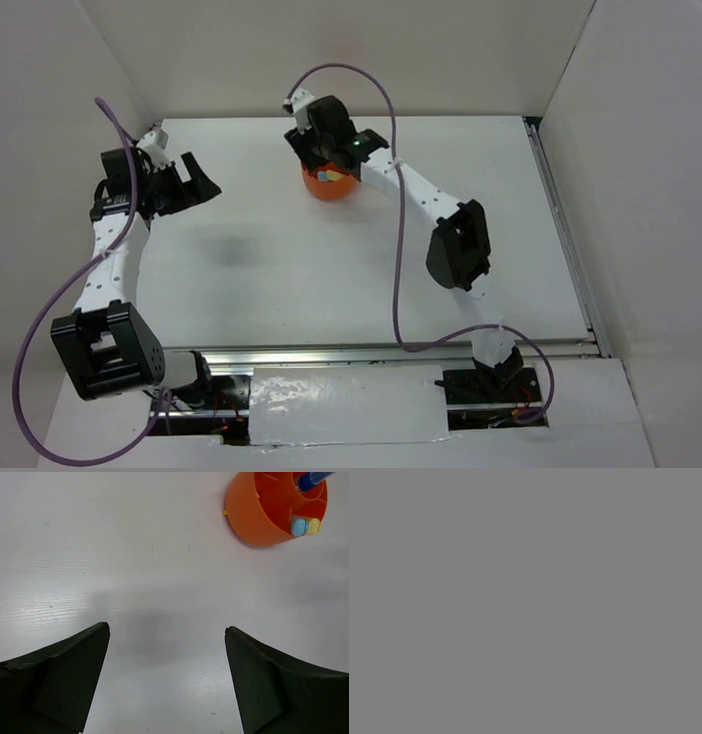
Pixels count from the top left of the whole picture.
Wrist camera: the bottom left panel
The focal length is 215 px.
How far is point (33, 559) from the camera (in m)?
0.291
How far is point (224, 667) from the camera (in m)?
0.389
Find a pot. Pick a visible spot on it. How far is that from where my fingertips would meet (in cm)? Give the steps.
Where the fingertips would meet: at (165, 629), depth ≈ 14.9 cm
Pot: at (256, 515), depth ≈ 31.9 cm
Forward = object depth − fingertip depth = 31.9 − 14.9 = 17.0 cm
Right of the fingertips ≈ 12.9 cm
Down from the fingertips ≈ -15.0 cm
Total distance = √(forward² + right² + down²) = √(17.0² + 12.9² + (-15.0)²) = 26.1 cm
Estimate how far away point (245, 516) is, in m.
0.337
